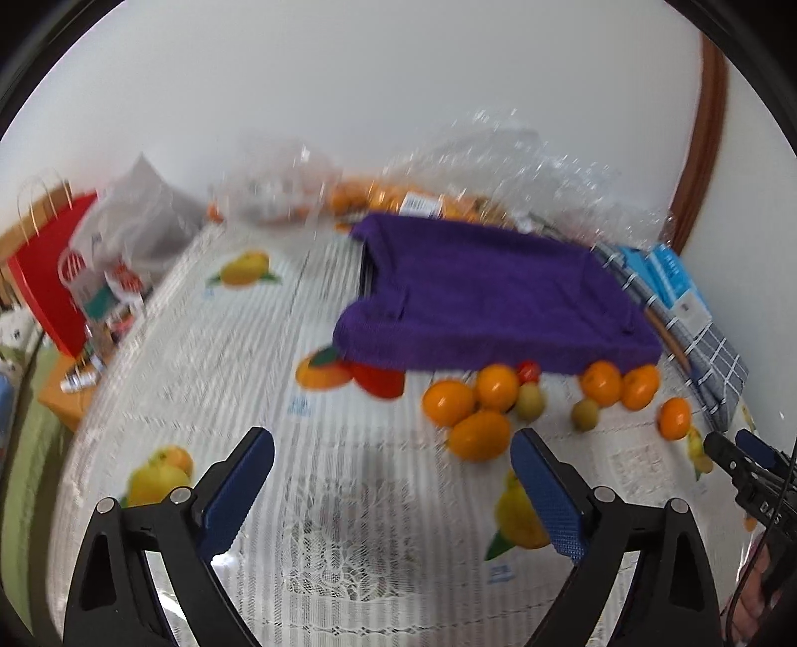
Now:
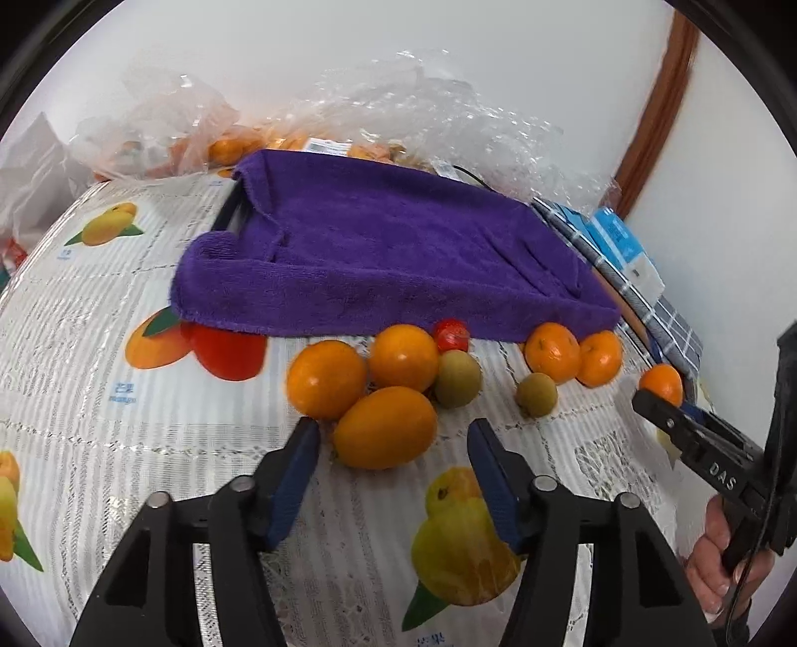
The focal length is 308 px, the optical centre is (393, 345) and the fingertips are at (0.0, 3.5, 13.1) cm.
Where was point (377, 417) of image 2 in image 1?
[480, 425]
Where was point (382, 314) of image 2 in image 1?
[483, 357]
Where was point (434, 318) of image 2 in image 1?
[517, 359]
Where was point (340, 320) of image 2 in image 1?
[455, 361]
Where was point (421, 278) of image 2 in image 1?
[510, 333]
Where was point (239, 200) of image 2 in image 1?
[366, 262]
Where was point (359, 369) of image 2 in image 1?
[468, 395]
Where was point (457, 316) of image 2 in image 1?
[533, 358]
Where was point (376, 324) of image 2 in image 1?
[478, 363]
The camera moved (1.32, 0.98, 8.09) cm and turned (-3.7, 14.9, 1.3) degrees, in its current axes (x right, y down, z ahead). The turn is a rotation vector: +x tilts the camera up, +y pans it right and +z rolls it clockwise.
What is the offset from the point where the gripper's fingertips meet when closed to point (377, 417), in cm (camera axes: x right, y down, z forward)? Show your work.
In image 1: (480, 425)
Lens distortion: too large to triangulate
Estimated depth: about 10.8 cm
Right of the camera = (x - centre x) * depth / focal length = (377 - 393) * 10.8 / 308 = -0.6 cm
Down from the camera = (y - centre y) * depth / focal length = (417 - 345) * 10.8 / 308 = 2.5 cm
Offset = (right, down, depth) - fingertips = (-0.6, 2.5, 10.8) - (0.0, 3.5, 13.1) = (-0.6, -1.0, -2.3) cm
If I closed now, would that point be between the fingertips? maybe
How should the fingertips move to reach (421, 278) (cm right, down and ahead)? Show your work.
In image 1: (510, 333)
Lens distortion: small
Without the rotation = (510, 333) rotated by (3.7, -14.9, -1.3) degrees = (425, 313)
Parallax in y = 313 - 278 = 35 px
Pixels from centre = 313 - 345 = -32 px
Depth = (focal length * move down - pixels from centre * move ahead) / parallax = (308 * 0.98 - (-32) * 8.09) / 35 = (301.84 - (-258.88)) / 35 = 560.72 / 35 = 16.0 cm
Right of the camera = (x - centre x) * depth / focal length = (421 - 393) * 16.0 / 308 = 1.5 cm
Down from the camera = (y - centre y) * depth / focal length = (278 - 345) * 16.0 / 308 = -3.5 cm
Offset = (right, down, depth) - fingertips = (1.5, -3.5, 16.0) - (0.0, 3.5, 13.1) = (1.5, -7.0, 2.9) cm
If I closed now, would that point be between the fingertips? no
